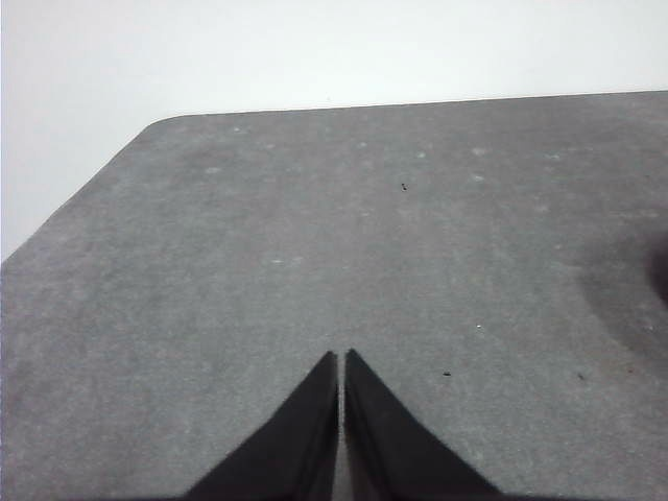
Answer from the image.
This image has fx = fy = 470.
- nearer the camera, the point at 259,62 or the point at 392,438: the point at 392,438
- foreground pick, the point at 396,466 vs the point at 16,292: the point at 396,466
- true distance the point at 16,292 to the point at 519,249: 379 millimetres
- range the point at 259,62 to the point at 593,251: 494 millimetres
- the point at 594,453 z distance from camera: 224 millimetres
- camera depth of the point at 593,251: 361 millimetres
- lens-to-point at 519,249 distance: 366 millimetres
